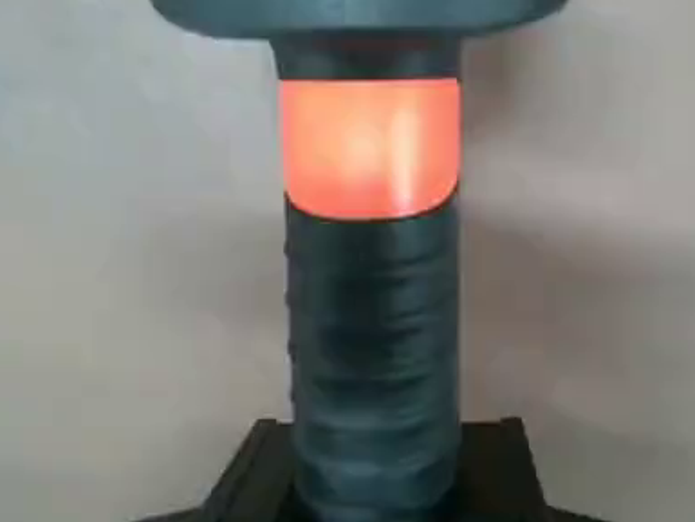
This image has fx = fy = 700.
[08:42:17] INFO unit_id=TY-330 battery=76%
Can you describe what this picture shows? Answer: A dark, upright cylindrical device with a ridged grip and a glowing orange-red band stands in front of a plain, pale background.
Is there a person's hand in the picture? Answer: No, there is no hand in view.
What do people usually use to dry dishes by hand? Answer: A tea towel
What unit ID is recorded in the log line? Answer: The unit ID in the log line is TY-330.
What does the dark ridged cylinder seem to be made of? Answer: Plastic or rubber
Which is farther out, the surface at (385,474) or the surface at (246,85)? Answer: surface at (246,85)
